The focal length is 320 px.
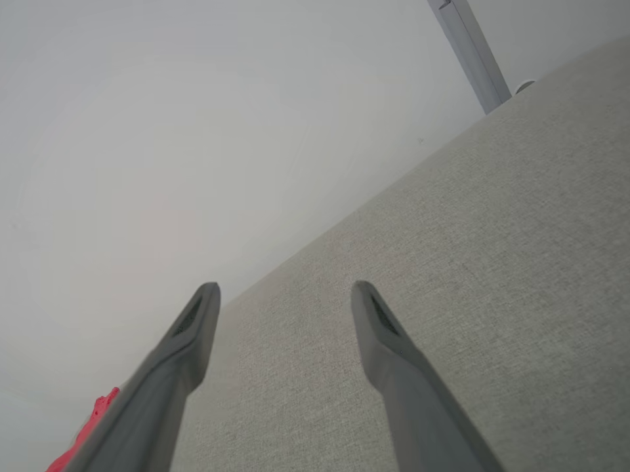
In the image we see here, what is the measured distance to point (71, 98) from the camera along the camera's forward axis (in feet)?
1.556

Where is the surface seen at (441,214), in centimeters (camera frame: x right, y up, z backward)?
(11.5, 2.0, -31.2)

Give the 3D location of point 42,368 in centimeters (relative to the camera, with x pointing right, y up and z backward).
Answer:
(-67.3, -33.0, -72.2)

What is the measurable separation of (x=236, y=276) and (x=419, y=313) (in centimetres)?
47.5

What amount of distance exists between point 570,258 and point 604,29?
1.900 feet

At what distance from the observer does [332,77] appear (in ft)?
1.662

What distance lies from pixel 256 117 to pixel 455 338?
17.25 inches

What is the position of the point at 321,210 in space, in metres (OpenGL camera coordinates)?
(0.010, 0.047, -0.608)

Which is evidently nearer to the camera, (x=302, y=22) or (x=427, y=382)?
(x=427, y=382)

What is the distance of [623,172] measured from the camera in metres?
0.227

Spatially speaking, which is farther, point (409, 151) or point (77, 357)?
point (77, 357)

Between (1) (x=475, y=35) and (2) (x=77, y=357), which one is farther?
(2) (x=77, y=357)

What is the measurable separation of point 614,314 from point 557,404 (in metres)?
0.055

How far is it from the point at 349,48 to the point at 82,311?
0.747 m

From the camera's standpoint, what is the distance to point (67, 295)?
64.3 centimetres

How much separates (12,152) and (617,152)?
2.576ft

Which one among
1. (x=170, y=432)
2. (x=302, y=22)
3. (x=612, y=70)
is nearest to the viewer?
(x=170, y=432)

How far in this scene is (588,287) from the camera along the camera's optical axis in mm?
194

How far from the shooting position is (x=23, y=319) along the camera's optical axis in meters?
0.659

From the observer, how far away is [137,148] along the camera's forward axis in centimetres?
52.2

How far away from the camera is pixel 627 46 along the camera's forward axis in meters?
0.322

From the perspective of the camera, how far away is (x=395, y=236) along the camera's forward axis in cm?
33.3

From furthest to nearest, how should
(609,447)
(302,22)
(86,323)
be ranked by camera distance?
(86,323)
(302,22)
(609,447)
